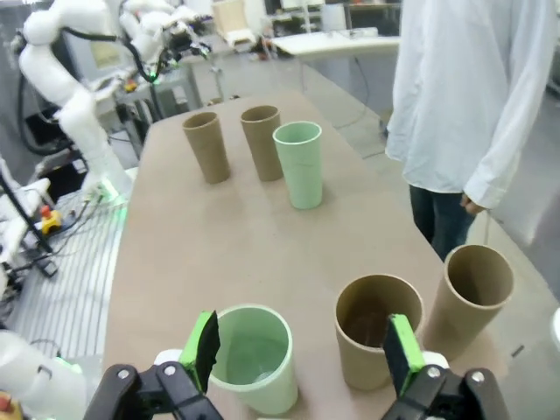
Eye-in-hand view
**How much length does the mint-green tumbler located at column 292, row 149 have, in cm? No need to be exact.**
17cm.

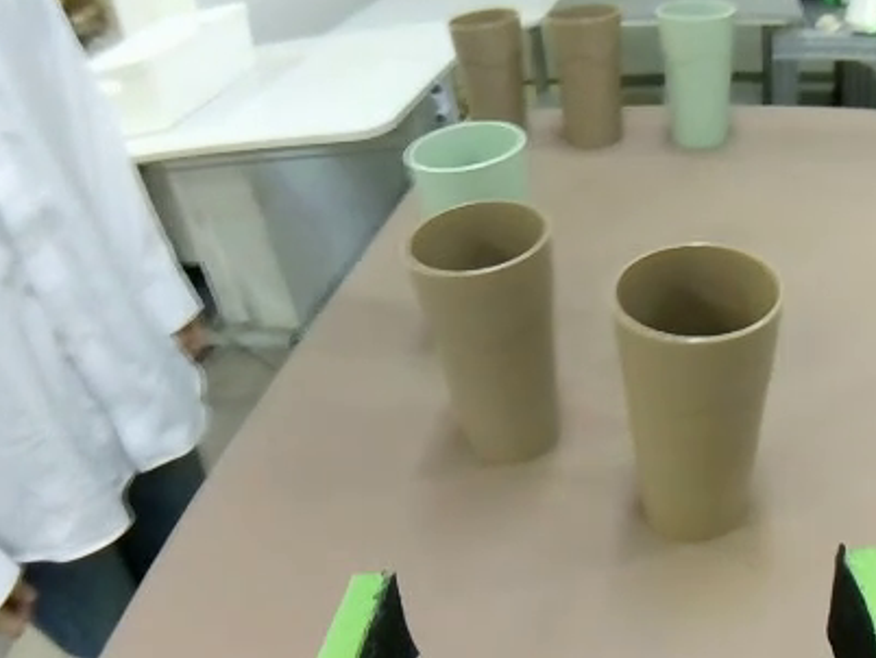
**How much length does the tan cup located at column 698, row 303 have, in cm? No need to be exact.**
17cm.

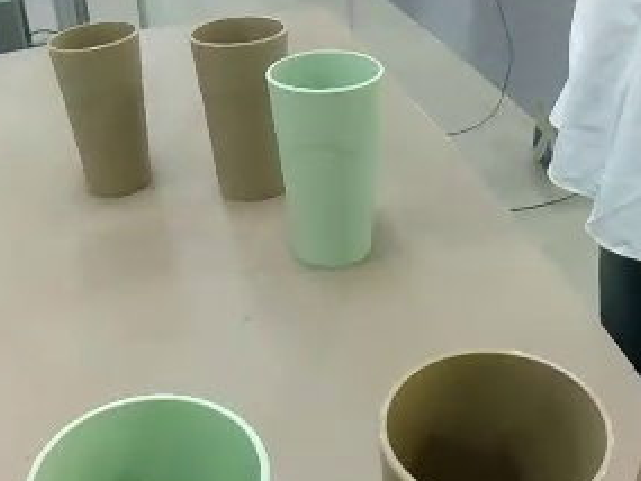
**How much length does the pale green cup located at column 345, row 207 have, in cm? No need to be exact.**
17cm.

